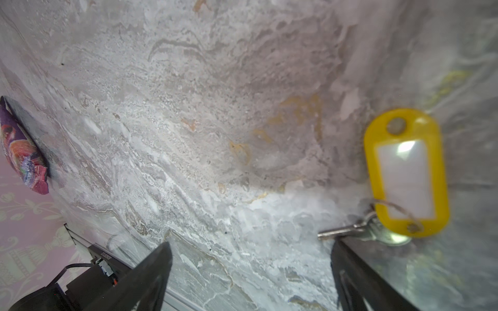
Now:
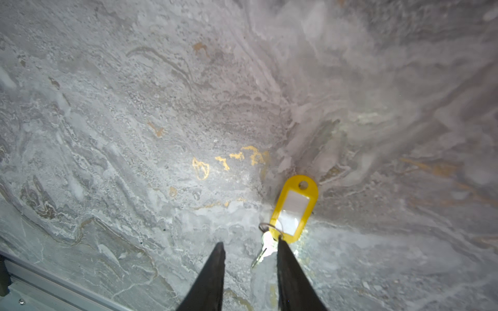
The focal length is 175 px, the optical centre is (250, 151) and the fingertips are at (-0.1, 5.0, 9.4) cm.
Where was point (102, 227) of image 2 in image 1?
[178, 237]
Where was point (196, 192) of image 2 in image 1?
[243, 182]
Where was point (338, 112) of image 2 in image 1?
out of view
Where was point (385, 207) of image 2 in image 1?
out of view
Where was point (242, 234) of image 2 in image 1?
[312, 225]
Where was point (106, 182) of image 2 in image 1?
[169, 193]
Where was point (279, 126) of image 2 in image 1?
[324, 48]
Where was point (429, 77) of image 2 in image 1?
out of view
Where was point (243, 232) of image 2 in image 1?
[314, 223]
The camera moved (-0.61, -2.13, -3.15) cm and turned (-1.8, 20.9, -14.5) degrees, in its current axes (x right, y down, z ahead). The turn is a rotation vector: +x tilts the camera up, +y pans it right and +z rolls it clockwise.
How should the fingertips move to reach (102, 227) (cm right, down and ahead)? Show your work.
Match in image 1: (178, 237)
Lens distortion: small
Without the rotation = (178, 237) rotated by (1.8, -20.9, 14.5) degrees = (61, 219)
Shift in x = 61 - 102 = -41 px
Pixels from centre = 61 - 250 = -189 px
Depth = (focal length · move right - pixels from centre · move ahead) / shift = (175 · (-0.61) - (-189) · (-3.15)) / (-41) = (-106.75 - 595.35) / (-41) = -702.1 / (-41) = 17.1 cm
Right of the camera ≈ -14.5 cm
Down from the camera ≈ 6.9 cm
Offset = (right, down, depth) - fingertips = (-14.5, 6.9, 17.1) - (-0.1, 5.0, 9.4) = (-14.4, 1.9, 7.7) cm
Would the fingertips close on that exact spot? no
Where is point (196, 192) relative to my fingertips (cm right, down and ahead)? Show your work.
Match in image 1: (243, 182)
Lens distortion: small
Without the rotation = (243, 182) rotated by (1.8, -20.9, 14.5) degrees = (168, 167)
Shift in x = 168 - 196 = -28 px
Pixels from centre = 168 - 250 = -82 px
Depth = (focal length · move right - pixels from centre · move ahead) / shift = (175 · (-0.61) - (-82) · (-3.15)) / (-28) = (-106.75 - 258.3) / (-28) = -365.05 / (-28) = 13.0 cm
Right of the camera ≈ -4.0 cm
Down from the camera ≈ 2.8 cm
Offset = (right, down, depth) - fingertips = (-4.0, 2.8, 13.0) - (-0.1, 5.0, 9.4) = (-3.9, -2.2, 3.6) cm
Would the fingertips close on that exact spot? no
